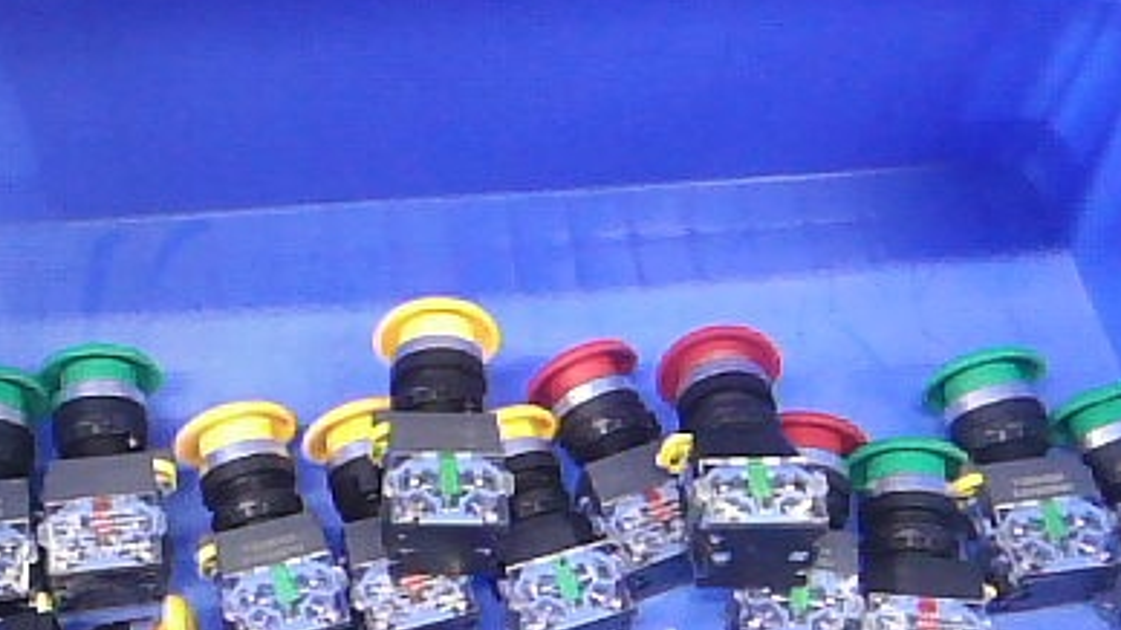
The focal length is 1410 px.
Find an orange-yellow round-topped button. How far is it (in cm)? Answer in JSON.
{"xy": [431, 316], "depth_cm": 42.4}
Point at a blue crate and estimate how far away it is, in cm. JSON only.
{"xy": [888, 96], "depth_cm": 49.6}
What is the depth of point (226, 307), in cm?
49.0
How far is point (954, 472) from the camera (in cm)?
43.5
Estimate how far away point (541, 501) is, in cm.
42.5
